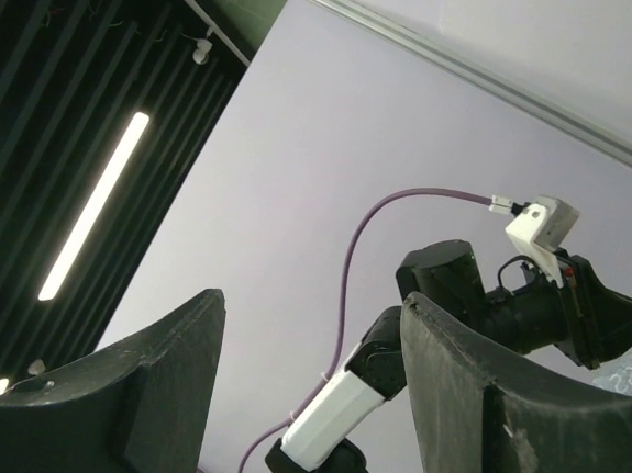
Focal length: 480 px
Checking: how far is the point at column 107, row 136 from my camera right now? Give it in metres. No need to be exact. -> 2.41 metres
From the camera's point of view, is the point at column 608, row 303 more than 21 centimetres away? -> yes
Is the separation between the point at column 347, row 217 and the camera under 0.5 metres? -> no
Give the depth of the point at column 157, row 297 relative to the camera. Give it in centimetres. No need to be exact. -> 105 centimetres
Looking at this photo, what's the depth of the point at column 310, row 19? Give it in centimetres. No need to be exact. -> 98 centimetres
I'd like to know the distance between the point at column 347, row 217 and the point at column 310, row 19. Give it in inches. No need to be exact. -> 16 inches
